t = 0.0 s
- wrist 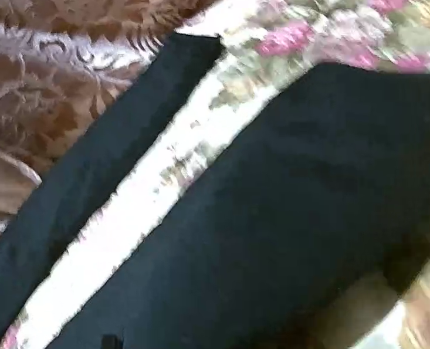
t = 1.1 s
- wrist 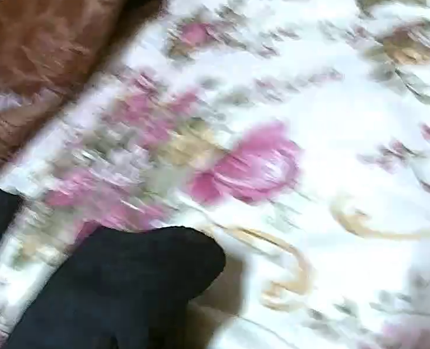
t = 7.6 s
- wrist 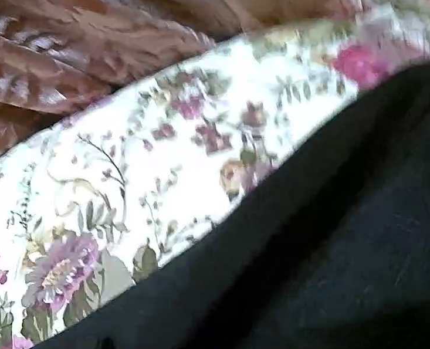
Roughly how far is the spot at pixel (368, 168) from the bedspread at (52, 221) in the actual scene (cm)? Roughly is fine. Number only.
20
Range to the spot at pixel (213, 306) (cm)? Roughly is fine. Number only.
11
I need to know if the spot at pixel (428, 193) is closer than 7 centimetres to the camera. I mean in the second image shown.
no
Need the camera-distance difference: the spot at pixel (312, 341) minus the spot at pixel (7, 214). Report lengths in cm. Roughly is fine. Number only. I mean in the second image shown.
-24
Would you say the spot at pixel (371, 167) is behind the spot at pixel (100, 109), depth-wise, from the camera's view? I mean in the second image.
no
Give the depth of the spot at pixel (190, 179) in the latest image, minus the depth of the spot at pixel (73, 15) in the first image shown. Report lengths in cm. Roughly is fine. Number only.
-26
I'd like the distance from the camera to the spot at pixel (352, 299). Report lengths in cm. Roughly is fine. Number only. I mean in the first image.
13
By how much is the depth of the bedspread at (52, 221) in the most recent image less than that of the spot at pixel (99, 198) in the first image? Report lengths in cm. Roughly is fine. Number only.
10
